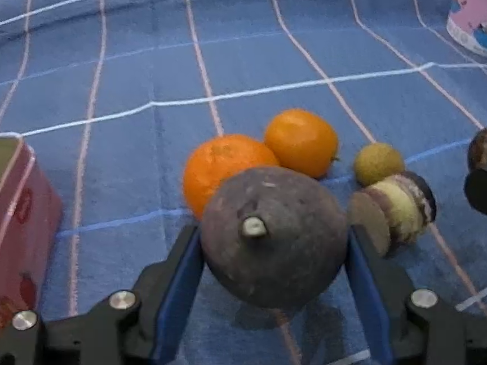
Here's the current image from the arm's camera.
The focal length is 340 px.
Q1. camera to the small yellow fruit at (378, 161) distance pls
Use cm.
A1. 17.0 centimeters

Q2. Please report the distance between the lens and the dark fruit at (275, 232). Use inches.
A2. 3.7 inches

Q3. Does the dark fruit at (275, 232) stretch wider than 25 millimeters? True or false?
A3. true

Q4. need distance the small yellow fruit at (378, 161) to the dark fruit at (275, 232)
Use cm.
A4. 9.4 centimeters

